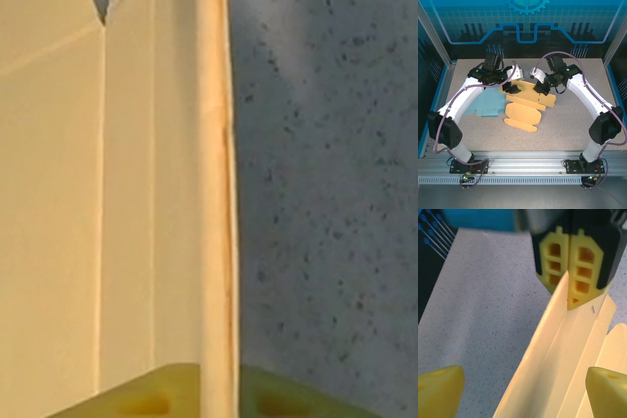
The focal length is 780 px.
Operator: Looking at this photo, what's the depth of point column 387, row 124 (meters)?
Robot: It's 0.330 meters away.
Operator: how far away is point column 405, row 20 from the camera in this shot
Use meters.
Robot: Point column 405, row 20 sits about 0.337 meters away.
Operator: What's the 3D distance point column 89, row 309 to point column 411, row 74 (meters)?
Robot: It comes to 0.180 meters.
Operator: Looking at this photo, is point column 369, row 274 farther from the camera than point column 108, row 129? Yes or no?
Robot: Yes.
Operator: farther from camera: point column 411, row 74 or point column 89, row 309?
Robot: Point column 411, row 74 is the farther one.
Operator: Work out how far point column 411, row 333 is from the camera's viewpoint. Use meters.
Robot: Close to 0.317 meters.
